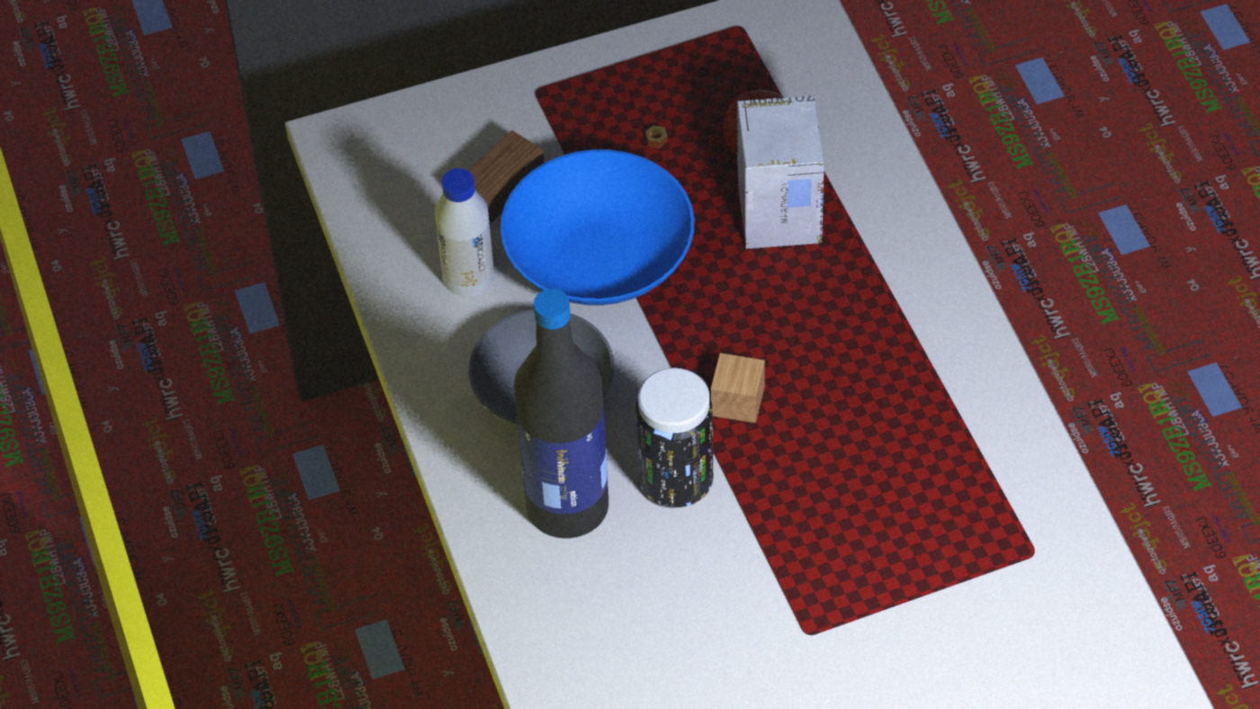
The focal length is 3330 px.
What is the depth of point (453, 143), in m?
3.281
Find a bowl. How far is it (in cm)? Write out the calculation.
Pixel: (598, 226)
Opposite edges: (500, 227), (693, 227)
Apparent size = 693 - 500 = 193 px
Real size ~ 18.3 cm
Depth = focal length * real size / apparent size = 3330 * 18.3 / 193 = 315.7 cm
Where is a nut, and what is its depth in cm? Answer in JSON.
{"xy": [656, 132], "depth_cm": 327.3}
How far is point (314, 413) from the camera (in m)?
3.978
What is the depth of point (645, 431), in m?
2.933
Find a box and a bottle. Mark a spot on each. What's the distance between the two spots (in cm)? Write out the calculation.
Box: at (780, 172), depth ~ 310.0 cm
Bottle: at (561, 426), depth ~ 286.1 cm
Offset across the image ~ 30.6 cm
Depth offset = 310.0 - 286.1 = 23.9 cm
Straight-line distance = sqrt(offset across the image**2 + depth offset**2) = sqrt(30.6**2 + 23.9**2) = 38.8 cm
